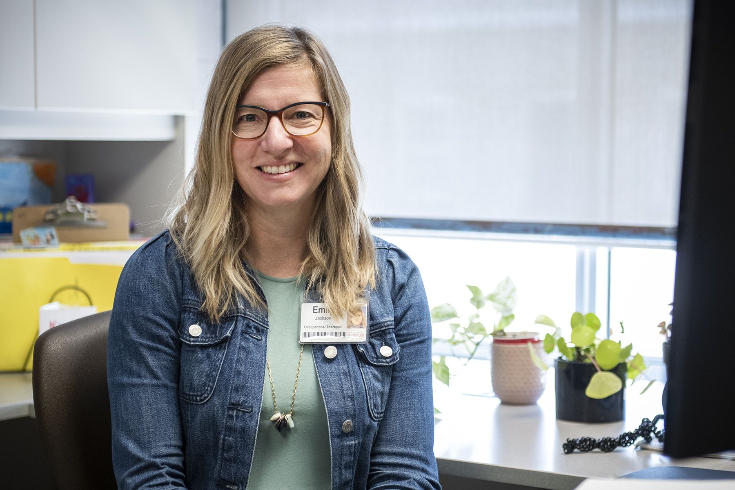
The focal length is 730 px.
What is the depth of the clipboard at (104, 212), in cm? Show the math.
Endpoints: (12, 225), (130, 221)
Physical size ≈ 34.4 cm
Size in the image = √((130 − 12)² + (225 − 221)²) = 118 px
Distance = focal length × physical size ÷ size in the image = 730 × 34.4 ÷ 118 = 212.8 cm
